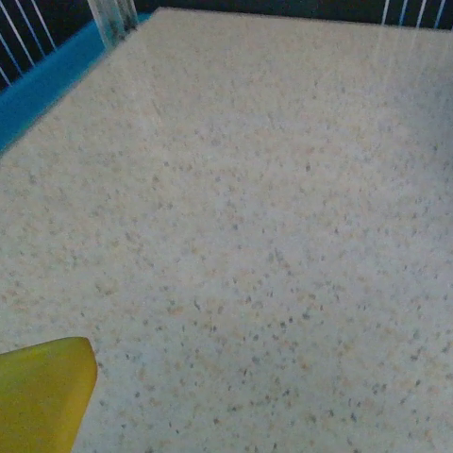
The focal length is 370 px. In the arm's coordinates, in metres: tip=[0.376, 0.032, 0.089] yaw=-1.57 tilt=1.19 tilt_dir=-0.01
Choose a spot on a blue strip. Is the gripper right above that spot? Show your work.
Blue strip: at (25, 93)
Where the gripper would land: (273, 431)
Gap right in the image ~ -0.242 m
Gap up in the image ~ 0.291 m
Image right, in the arm's axes = (cos(yaw), sin(yaw)) = (cos(-1.57), sin(-1.57)) = (0.001, -1.000)
Image up, in the arm's axes = (-sin(yaw), cos(yaw)) = (1.000, 0.001)
Move = gap right * image right + gap up * image up = -0.242 * (0.001, -1.000) + 0.291 * (1.000, 0.001) = (0.291, 0.242) m
Goal = tip + move = (0.376, 0.032) + (0.291, 0.242) = (0.667, 0.274) m
Length of the move = sqrt(0.291**2 + 0.242**2) = 0.378 m
Lined up (within 0.02 m)? 0.378 >= 0.02, so no
